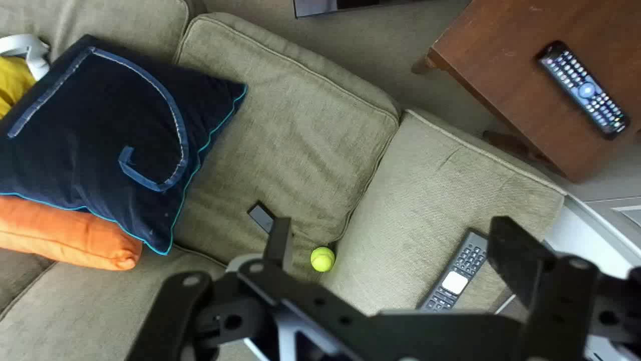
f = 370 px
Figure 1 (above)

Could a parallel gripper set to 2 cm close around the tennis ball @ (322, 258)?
no
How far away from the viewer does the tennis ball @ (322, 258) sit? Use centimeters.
Estimated at 61.0 cm.
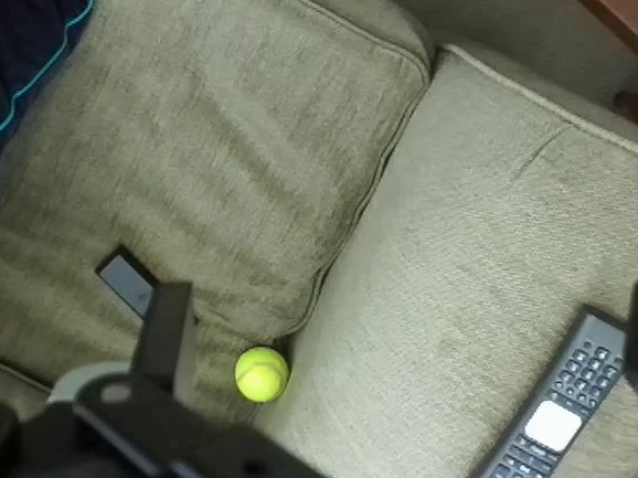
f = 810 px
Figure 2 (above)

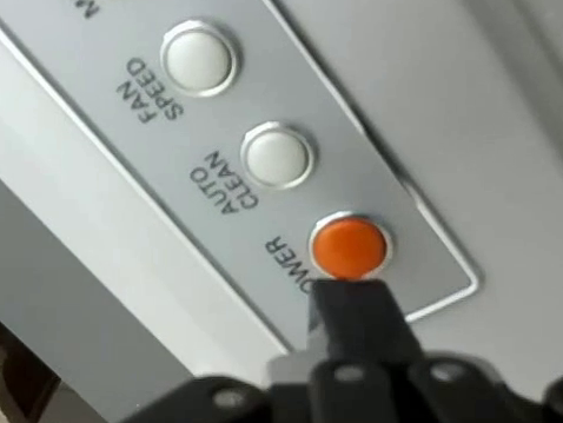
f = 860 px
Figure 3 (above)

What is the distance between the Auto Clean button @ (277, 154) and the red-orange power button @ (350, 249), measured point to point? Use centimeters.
I'd say 2.7 cm.
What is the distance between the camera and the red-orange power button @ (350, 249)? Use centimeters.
About 18.1 cm.
